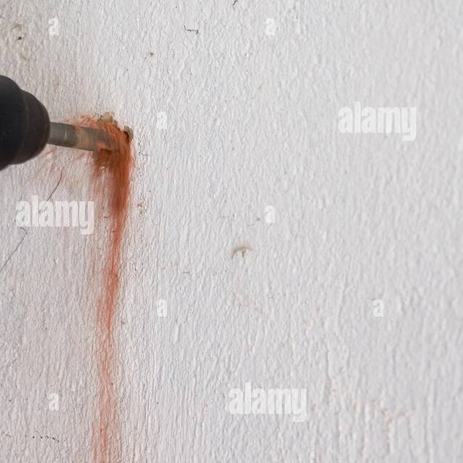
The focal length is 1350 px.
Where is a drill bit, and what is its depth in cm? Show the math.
Pixel: (78, 137)
Opposite edges: (48, 132), (115, 144)
Size in pixels = √((115 − 48)² + (144 − 132)²) = 68 px
Actual size ≈ 4.1 cm
Distance from the camera = focal length × actual size ÷ size in pixels = 1350 × 4.1 ÷ 68 = 81.4 cm
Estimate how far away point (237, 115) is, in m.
0.78
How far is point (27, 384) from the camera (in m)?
0.89
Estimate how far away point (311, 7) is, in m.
0.74
